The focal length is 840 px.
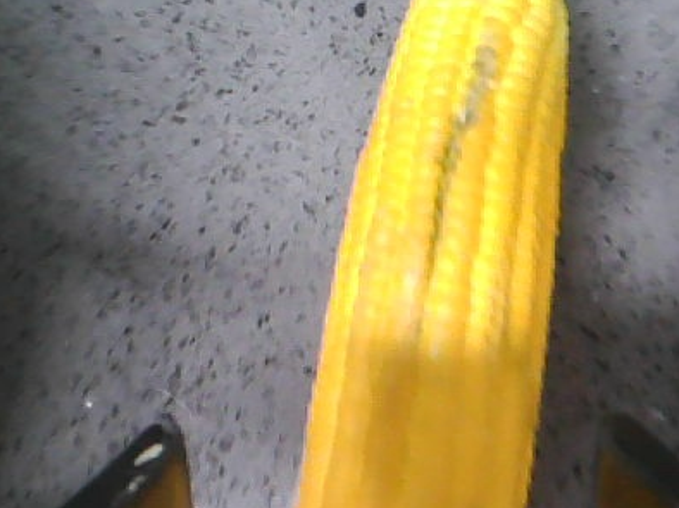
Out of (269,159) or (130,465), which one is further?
(269,159)

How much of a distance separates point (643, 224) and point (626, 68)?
4.3 cm

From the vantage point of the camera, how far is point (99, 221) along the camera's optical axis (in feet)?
0.77

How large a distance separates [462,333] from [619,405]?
6.3 centimetres

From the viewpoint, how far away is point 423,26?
187 millimetres

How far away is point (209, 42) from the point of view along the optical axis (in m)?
0.24

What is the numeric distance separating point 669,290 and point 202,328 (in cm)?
12.1

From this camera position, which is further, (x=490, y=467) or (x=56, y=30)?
(x=56, y=30)

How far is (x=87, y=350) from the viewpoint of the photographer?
0.749ft

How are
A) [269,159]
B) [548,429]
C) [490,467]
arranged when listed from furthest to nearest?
[269,159], [548,429], [490,467]

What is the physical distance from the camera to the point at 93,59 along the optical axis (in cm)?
24.2

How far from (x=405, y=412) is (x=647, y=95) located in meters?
0.11

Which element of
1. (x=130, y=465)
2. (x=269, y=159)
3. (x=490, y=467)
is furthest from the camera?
(x=269, y=159)

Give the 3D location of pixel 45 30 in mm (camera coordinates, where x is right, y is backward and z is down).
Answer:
(-83, -246, -64)

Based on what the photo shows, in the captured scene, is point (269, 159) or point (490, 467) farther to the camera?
point (269, 159)

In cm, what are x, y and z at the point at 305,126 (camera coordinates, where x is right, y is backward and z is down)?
(-0.9, -23.0, -3.5)

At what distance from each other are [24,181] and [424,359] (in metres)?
0.13

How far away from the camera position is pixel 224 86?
0.23 metres

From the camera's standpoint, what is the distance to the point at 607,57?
0.727 ft

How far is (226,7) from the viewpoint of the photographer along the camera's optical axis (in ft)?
0.79

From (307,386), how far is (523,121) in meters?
0.09

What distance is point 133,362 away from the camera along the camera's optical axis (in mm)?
226

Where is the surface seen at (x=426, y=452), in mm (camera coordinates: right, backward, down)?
(17, -163, 38)
